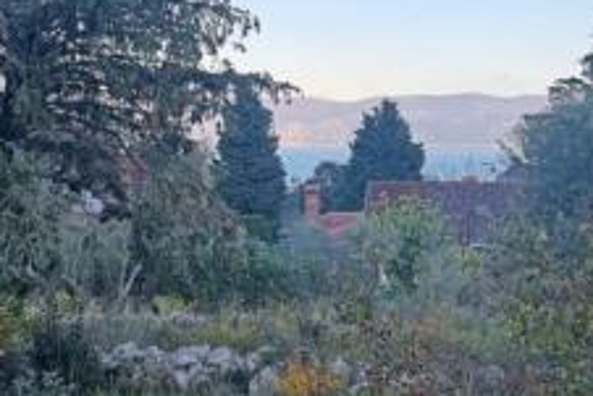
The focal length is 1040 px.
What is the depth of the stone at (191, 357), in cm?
861.7
